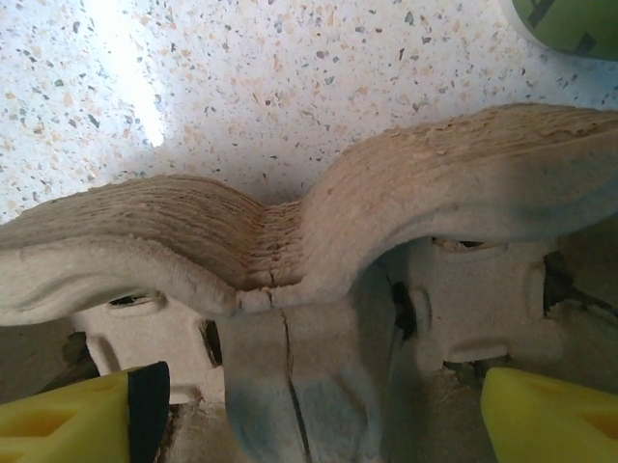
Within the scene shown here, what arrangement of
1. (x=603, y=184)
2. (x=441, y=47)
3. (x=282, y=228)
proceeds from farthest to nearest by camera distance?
(x=441, y=47)
(x=282, y=228)
(x=603, y=184)

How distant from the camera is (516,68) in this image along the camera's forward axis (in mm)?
145

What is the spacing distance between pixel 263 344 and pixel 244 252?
0.89 inches

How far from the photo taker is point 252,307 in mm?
80

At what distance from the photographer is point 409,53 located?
0.143 meters

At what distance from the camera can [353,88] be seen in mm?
148

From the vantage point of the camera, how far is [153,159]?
6.31 inches

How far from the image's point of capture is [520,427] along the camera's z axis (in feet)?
0.203

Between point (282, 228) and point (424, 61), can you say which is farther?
point (424, 61)

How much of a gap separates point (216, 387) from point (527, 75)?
0.165 metres

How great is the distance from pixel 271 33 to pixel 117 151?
81 mm

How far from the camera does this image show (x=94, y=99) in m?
0.150

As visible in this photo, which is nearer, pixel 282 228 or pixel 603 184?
pixel 603 184

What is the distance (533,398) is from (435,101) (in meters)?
0.117

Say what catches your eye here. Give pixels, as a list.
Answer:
- green cup wall (570, 19)

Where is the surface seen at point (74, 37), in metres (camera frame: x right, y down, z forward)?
(-0.089, -0.075, 0.141)

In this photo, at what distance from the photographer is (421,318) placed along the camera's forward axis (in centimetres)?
11.9

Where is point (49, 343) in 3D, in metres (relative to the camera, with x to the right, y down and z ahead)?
(-0.085, 0.035, 0.122)
